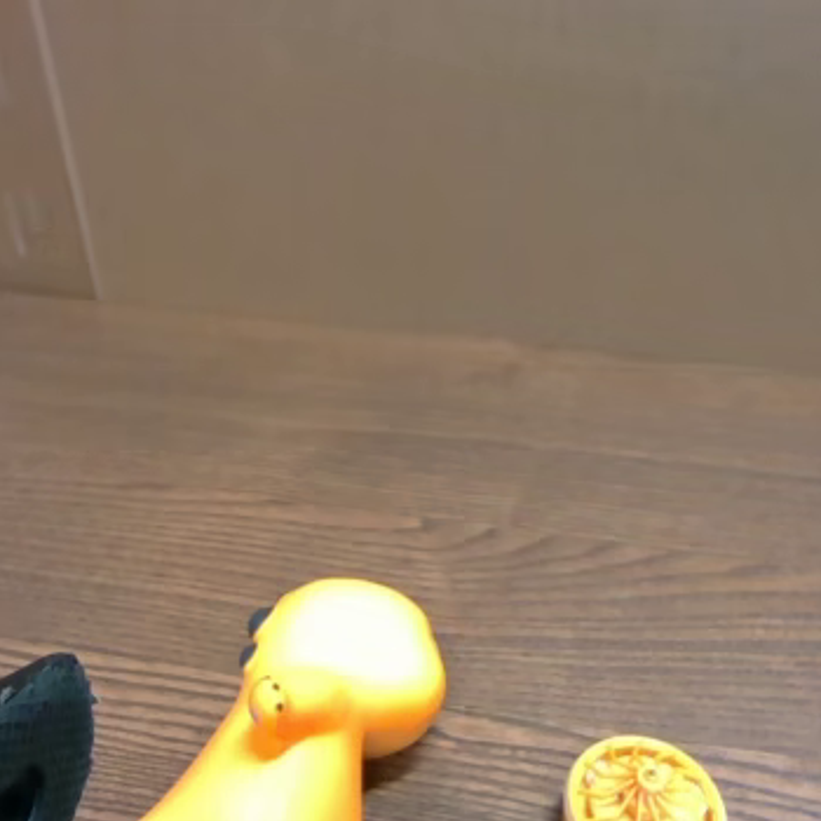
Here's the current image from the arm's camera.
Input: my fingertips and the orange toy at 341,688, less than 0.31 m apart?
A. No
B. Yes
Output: B. Yes
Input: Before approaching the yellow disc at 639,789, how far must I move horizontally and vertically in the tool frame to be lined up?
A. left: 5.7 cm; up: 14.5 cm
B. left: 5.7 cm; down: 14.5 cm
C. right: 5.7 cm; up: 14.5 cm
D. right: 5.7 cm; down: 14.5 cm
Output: D. right: 5.7 cm; down: 14.5 cm
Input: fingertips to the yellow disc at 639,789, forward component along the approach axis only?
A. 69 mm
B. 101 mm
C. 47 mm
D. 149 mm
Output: B. 101 mm
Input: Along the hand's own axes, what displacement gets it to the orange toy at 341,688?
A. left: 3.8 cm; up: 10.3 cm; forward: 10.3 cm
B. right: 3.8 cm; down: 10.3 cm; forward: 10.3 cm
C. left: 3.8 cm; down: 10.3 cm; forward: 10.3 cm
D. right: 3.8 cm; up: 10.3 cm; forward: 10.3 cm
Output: C. left: 3.8 cm; down: 10.3 cm; forward: 10.3 cm
